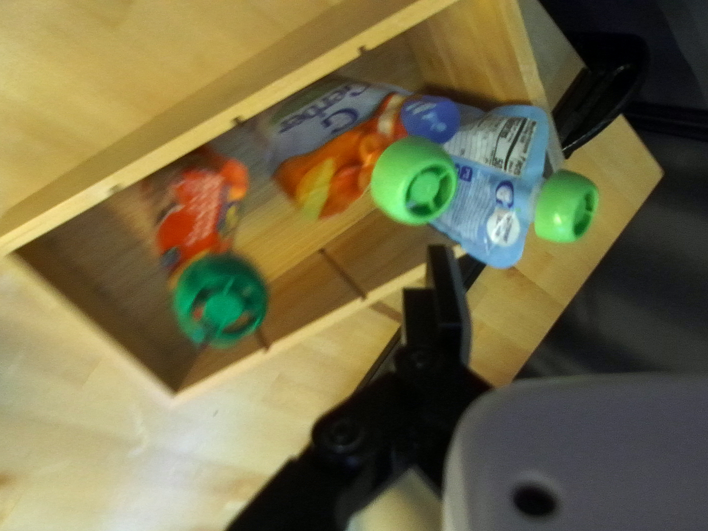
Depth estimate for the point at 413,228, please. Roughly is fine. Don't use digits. Three hundred fourteen millimetres
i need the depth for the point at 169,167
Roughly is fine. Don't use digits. Two hundred fifty-seven millimetres
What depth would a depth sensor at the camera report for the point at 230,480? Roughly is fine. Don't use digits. Four hundred thirteen millimetres
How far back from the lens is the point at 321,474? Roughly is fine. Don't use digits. Ninety-eight millimetres
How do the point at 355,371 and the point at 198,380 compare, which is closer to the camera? The point at 198,380
